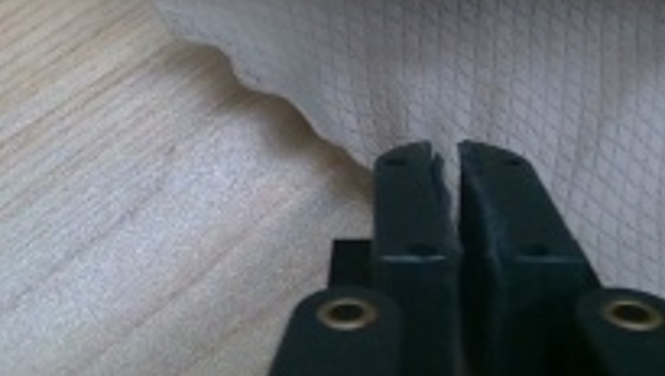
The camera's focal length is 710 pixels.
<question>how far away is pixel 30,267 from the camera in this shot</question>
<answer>11.5 centimetres</answer>
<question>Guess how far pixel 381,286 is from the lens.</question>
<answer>7.7 centimetres</answer>
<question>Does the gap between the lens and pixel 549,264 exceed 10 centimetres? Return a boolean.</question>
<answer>false</answer>
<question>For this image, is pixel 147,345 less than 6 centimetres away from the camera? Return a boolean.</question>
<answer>false</answer>
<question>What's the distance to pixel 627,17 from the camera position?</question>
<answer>10.0 centimetres</answer>
